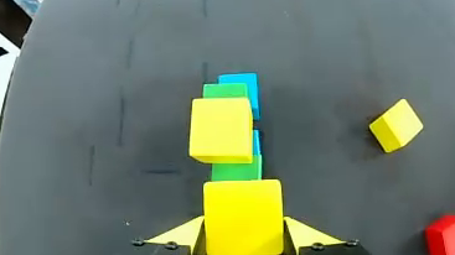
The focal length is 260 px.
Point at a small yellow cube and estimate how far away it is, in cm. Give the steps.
Pixel: (243, 218)
Endpoints: (203, 218), (284, 218)
Span in the image = 284 - 203 = 81 px
Actual span ≈ 3.5 cm
Distance = focal length * actual span / span in the image = 260 * 3.5 / 81 = 11.2 cm
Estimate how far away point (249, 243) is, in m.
0.099
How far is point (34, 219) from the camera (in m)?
0.206
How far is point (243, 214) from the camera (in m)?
0.108
